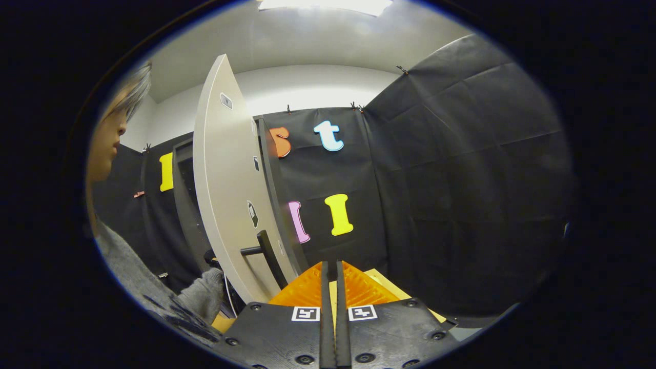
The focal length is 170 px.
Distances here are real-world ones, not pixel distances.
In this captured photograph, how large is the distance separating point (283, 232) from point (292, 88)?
1.37m

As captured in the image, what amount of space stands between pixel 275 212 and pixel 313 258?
2.301 feet

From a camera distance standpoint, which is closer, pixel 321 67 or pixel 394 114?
pixel 394 114

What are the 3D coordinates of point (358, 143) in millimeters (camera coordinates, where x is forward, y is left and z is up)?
(1143, -216, 377)

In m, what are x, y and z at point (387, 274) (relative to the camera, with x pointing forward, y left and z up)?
(1.039, -0.449, -0.744)

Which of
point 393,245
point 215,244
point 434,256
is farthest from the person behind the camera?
point 393,245

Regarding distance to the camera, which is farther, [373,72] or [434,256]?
[373,72]

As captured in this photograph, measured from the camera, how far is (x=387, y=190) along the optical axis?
1047mm

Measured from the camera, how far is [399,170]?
939 mm

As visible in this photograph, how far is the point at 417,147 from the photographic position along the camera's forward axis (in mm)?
774

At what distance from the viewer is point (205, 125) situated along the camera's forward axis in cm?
12.0

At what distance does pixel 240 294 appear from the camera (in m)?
0.11

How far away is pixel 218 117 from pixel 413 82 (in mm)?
967

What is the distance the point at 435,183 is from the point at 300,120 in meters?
0.99

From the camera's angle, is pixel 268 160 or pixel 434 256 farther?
pixel 434 256

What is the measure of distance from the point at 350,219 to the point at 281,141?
2.424ft

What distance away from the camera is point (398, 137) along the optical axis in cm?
89.5

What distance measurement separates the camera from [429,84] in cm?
55.4

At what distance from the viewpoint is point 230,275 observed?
113mm

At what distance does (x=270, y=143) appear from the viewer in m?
0.53

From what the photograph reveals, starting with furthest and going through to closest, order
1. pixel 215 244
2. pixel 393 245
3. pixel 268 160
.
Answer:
pixel 393 245 → pixel 268 160 → pixel 215 244

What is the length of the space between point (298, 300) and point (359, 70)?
2.17 m

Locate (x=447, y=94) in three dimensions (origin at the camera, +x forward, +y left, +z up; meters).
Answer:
(0.489, -0.552, 0.501)
